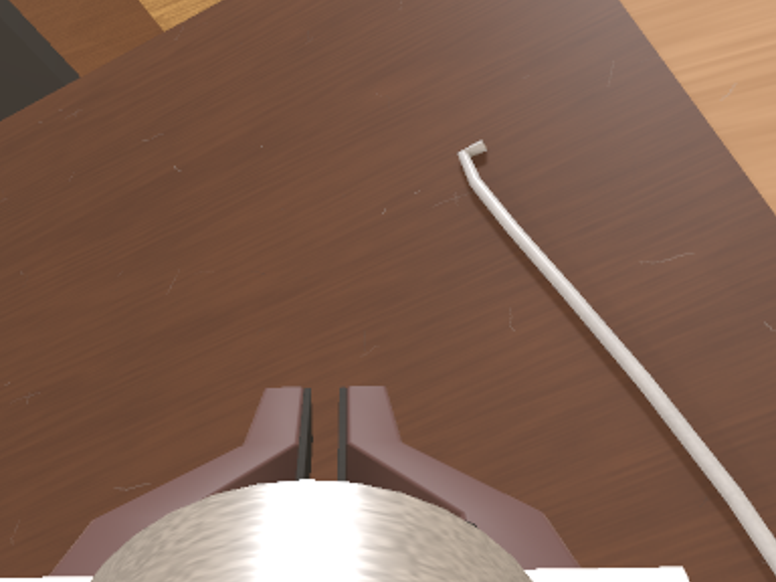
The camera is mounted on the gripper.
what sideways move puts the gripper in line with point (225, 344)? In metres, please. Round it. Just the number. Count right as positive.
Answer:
-0.03
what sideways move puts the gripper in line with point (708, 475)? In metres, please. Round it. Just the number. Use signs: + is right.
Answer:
0.07
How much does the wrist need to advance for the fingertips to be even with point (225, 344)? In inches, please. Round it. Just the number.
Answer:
4
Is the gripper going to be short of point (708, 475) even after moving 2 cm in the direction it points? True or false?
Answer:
false
